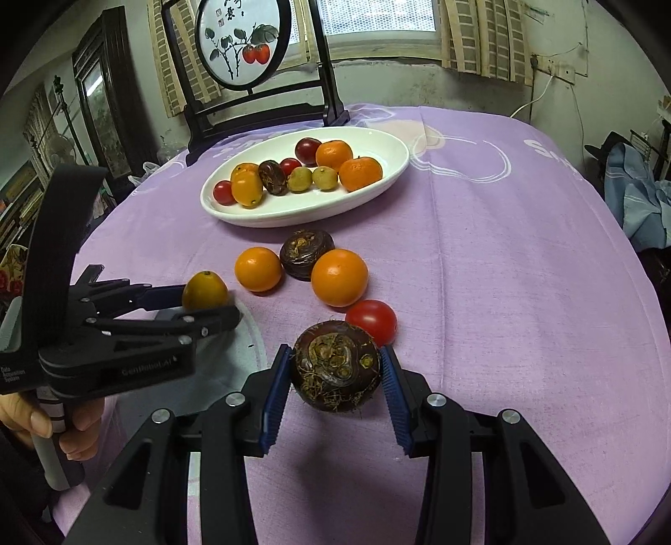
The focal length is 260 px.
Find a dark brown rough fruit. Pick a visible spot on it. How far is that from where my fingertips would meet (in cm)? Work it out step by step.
Where the fingertips would meet: at (339, 356), depth ≈ 12.9 cm
Dark brown rough fruit: at (336, 370), depth ≈ 10.2 cm
Forward = object depth − fingertip depth = 10.2 − 12.9 = -2.7 cm
Right of the fingertips ≈ -0.1 cm
Down from the fingertips ≈ -0.2 cm
Distance = √(forward² + right² + down²) = √((-2.7)² + (-0.1)² + (-0.2)²) = 2.7 cm
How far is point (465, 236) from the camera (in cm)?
19.7
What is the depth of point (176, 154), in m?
1.165
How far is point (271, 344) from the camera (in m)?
0.166
